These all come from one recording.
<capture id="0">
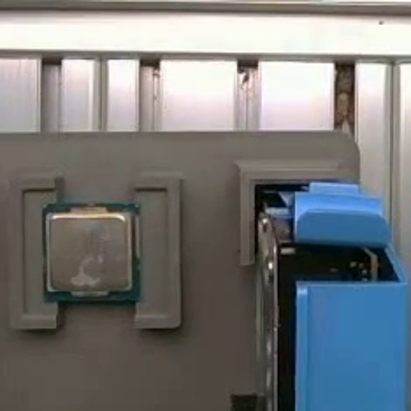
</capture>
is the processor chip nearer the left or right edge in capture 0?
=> left
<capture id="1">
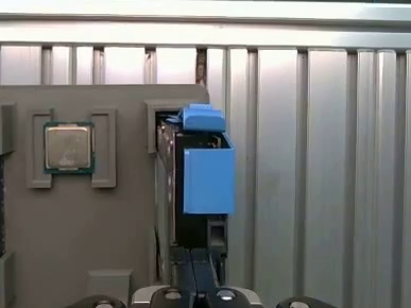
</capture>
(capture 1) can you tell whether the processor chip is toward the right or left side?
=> left
